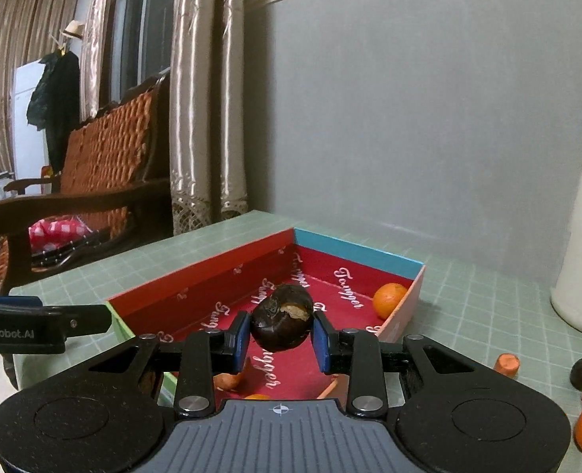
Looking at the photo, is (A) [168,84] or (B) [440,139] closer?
(B) [440,139]

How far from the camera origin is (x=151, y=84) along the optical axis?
79.2 cm

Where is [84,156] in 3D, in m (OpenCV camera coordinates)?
(-1.043, -0.421, 1.204)

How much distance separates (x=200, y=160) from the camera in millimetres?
617

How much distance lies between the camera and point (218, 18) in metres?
0.547

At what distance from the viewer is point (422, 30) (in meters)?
0.386

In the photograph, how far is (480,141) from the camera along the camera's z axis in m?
0.384

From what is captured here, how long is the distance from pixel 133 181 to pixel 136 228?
0.437ft

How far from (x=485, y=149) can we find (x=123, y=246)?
856mm

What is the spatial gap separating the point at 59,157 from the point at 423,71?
2.244 metres

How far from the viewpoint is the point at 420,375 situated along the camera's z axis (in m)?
0.066

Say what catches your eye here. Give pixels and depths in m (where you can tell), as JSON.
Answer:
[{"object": "dark brown round fruit", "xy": [277, 322], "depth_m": 0.120}, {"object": "tall white container", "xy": [579, 250]}, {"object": "red-lined box", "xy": [357, 250], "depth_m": 0.312}]

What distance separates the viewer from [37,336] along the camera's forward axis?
10.1cm

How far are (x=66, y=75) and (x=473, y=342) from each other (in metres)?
2.534

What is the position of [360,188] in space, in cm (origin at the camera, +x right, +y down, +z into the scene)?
(13.1, -9.1, 54.8)

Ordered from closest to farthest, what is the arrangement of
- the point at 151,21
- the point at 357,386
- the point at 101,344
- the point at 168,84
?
the point at 357,386 < the point at 101,344 < the point at 168,84 < the point at 151,21

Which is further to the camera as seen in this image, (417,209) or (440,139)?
(417,209)

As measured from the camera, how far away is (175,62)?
0.595 meters
